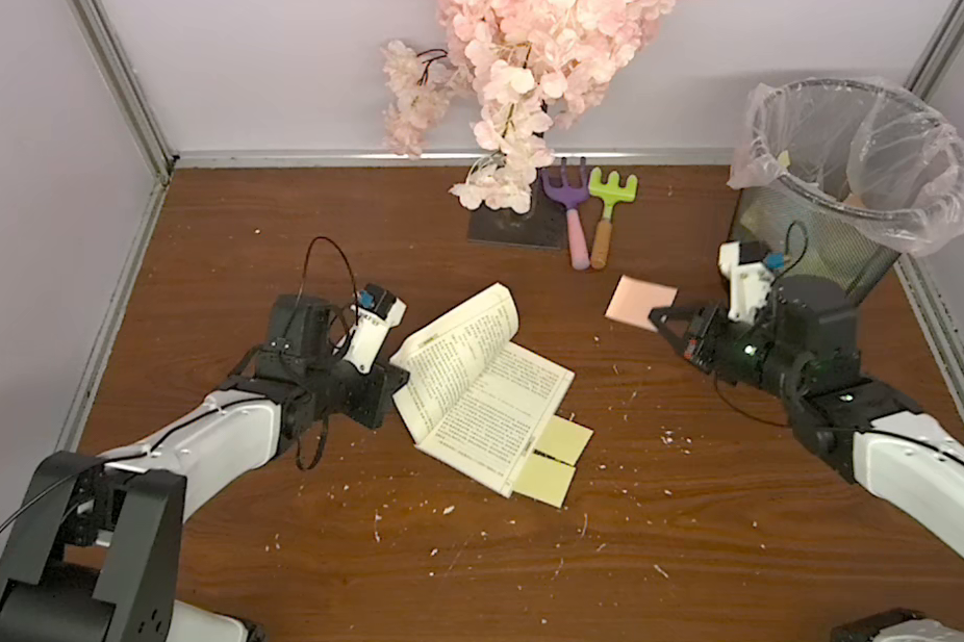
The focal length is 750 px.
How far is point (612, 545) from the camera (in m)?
0.848
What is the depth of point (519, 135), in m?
0.773
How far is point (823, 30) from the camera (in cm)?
108.2
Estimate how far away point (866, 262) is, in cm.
88.6
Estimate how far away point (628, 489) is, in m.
0.887
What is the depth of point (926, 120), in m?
0.905
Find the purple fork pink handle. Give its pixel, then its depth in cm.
(567, 194), 118.4 cm
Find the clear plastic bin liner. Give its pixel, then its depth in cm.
(872, 156), 95.7 cm
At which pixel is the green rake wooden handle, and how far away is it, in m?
(610, 190), 1.178 m
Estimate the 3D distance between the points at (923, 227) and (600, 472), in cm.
45.2
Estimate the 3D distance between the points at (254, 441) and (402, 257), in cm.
50.9
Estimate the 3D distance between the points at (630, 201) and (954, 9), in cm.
50.8
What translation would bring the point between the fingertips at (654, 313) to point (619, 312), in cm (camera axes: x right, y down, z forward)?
-3.2, 0.3, 3.4
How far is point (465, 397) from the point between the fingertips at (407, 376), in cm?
8.7
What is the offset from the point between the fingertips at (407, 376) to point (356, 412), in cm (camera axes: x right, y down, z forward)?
-4.8, 2.3, -8.8
